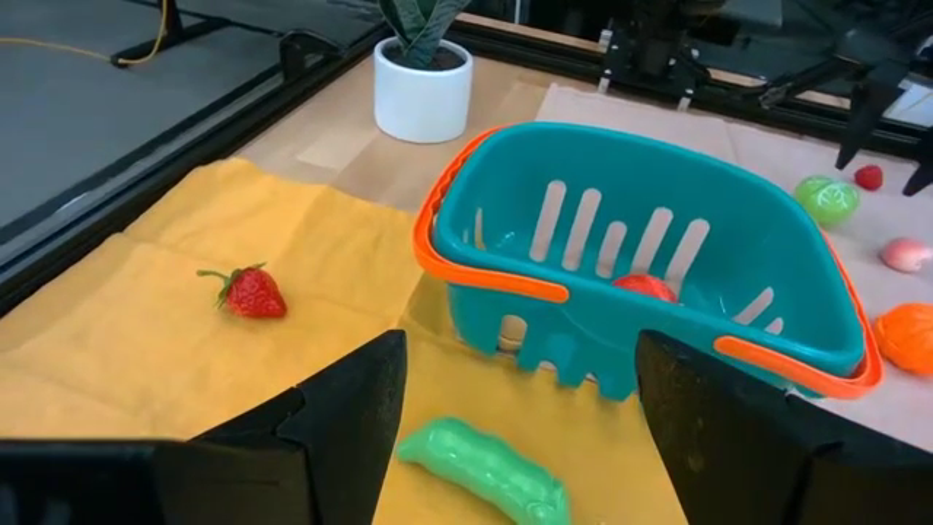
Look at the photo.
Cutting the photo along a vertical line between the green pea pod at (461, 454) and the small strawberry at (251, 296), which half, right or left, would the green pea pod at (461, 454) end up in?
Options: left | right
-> right
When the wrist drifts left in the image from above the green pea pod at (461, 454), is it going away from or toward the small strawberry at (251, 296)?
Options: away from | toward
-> toward
